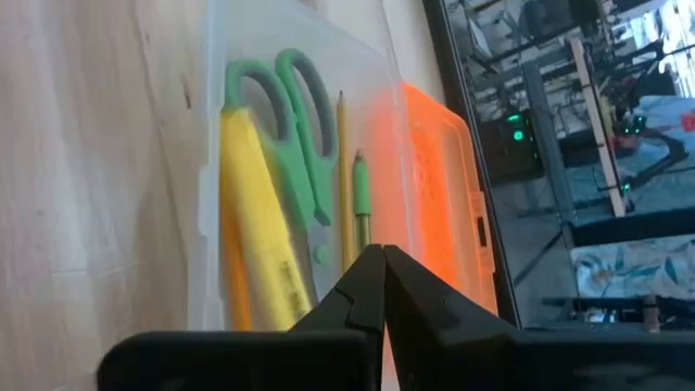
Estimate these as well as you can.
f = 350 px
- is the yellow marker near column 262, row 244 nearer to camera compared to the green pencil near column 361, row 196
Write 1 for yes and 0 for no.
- 1
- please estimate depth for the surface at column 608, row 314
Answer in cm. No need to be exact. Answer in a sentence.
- The depth of the surface at column 608, row 314 is 292 centimetres.
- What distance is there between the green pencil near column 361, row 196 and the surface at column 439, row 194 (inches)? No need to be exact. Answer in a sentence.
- The direct distance between the green pencil near column 361, row 196 and the surface at column 439, row 194 works out to 5 inches.
